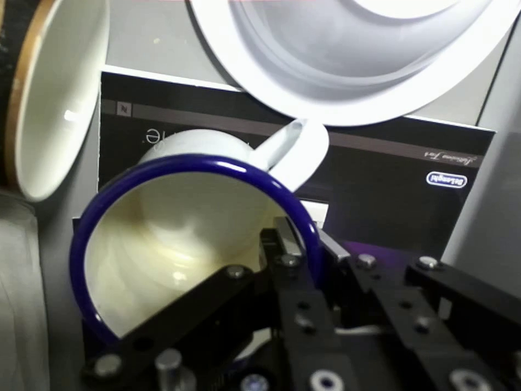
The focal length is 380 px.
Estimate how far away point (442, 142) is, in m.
0.204
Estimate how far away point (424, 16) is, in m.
0.140
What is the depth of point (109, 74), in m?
0.184
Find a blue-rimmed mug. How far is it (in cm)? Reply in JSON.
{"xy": [173, 221], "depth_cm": 19.9}
